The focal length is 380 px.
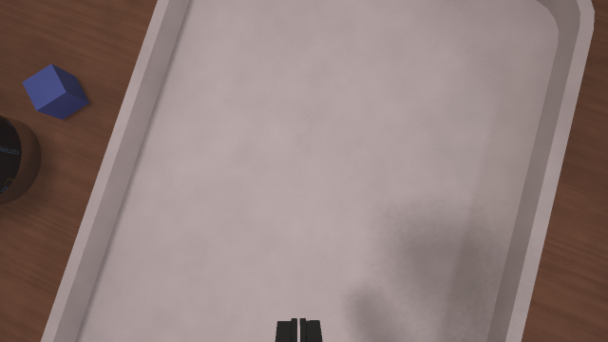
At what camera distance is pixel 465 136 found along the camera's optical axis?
211 mm

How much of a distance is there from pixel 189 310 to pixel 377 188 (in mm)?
126

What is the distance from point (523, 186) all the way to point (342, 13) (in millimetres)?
142

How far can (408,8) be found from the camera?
223 millimetres

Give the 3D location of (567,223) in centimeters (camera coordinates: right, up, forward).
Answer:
(14.1, -2.8, 20.4)

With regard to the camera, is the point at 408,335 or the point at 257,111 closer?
the point at 408,335

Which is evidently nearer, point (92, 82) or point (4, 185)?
point (4, 185)

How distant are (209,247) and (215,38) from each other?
12.6 cm

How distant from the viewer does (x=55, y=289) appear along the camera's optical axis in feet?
0.746

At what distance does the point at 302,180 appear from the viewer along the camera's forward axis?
0.217 m

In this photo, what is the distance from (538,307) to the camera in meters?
0.200

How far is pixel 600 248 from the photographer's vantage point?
0.201 meters

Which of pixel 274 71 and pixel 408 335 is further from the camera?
pixel 274 71

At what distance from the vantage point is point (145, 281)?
219 millimetres

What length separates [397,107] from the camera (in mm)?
217

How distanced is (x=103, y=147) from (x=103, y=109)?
0.079 ft

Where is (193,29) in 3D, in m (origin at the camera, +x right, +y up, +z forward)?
(-0.068, 0.087, 0.235)
